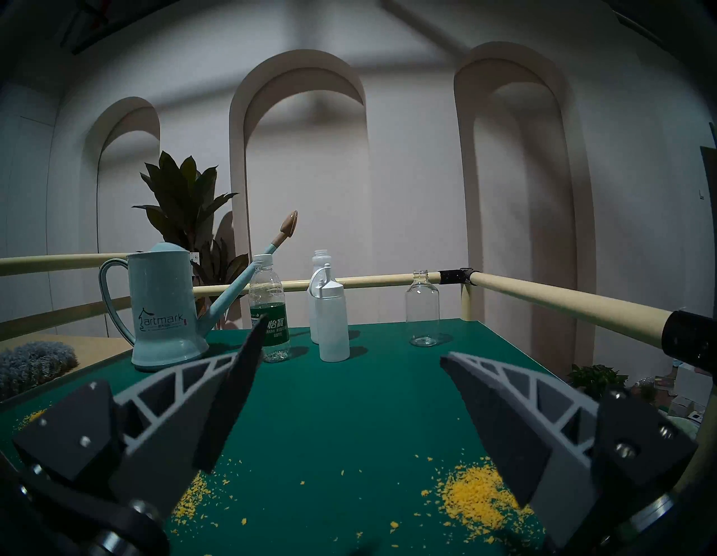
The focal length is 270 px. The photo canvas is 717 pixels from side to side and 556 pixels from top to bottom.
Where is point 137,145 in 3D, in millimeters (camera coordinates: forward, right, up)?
(1710, -1574, 967)

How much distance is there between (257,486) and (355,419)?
119 millimetres

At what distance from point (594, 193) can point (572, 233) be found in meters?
0.296

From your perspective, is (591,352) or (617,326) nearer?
(617,326)

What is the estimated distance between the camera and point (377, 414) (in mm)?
289

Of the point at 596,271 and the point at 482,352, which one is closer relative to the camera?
the point at 482,352

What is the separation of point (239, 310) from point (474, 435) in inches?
61.42

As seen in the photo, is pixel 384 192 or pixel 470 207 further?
pixel 470 207

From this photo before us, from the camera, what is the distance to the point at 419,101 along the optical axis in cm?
141.3

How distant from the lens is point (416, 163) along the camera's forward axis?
4.729 ft

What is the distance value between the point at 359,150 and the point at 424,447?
1687 millimetres

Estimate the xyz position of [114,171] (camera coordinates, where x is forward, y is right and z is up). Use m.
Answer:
(1.739, -1.800, 0.803)

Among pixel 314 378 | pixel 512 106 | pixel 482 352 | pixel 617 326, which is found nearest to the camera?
pixel 617 326

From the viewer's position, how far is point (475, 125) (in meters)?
1.579

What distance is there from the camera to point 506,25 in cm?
133.3

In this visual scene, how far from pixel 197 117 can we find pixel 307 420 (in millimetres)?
1875

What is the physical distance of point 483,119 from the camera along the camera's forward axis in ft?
5.158

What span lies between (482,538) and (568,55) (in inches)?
93.46

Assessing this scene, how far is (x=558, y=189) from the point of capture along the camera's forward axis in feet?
5.140

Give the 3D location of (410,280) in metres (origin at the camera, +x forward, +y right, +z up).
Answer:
(0.637, 0.132, -0.006)

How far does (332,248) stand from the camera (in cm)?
168.8

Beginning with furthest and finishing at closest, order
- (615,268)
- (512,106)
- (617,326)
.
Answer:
(512,106), (615,268), (617,326)

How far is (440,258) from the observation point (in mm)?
1470
